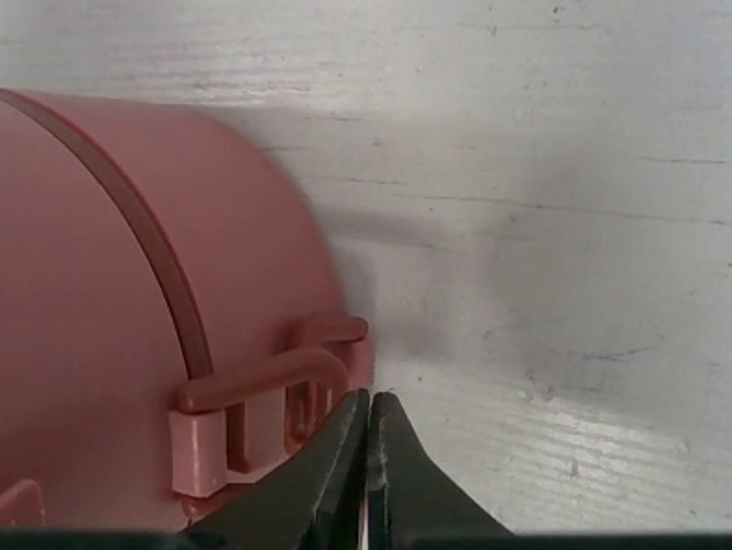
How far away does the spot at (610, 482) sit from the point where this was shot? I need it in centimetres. 18.9 cm
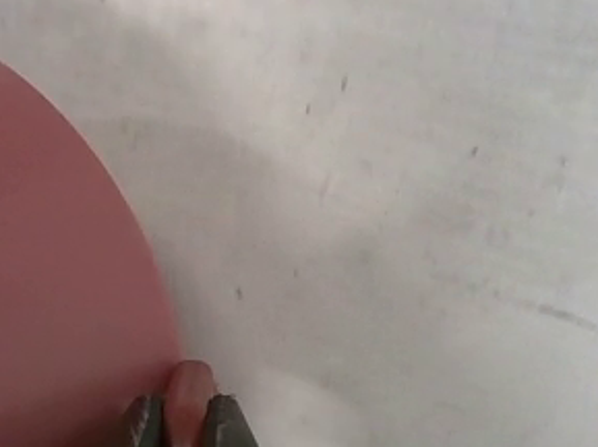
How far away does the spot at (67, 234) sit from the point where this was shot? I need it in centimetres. 13.4 cm
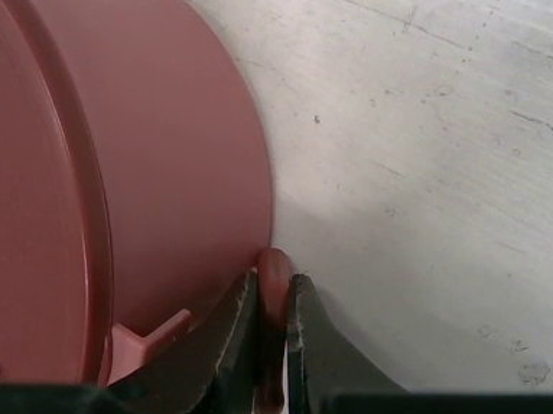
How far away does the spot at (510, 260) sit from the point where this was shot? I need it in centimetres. 13.4 cm
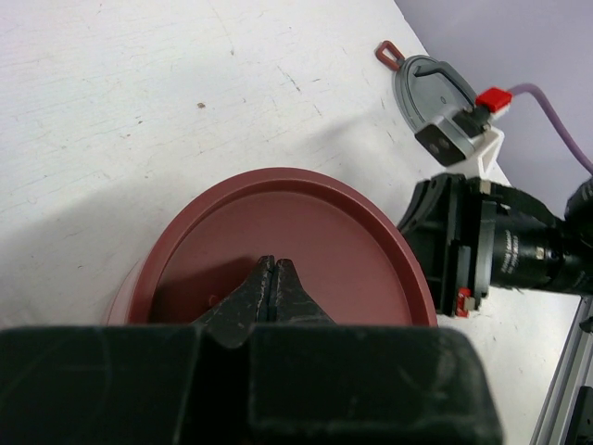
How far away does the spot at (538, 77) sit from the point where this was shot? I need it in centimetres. 50.2 cm
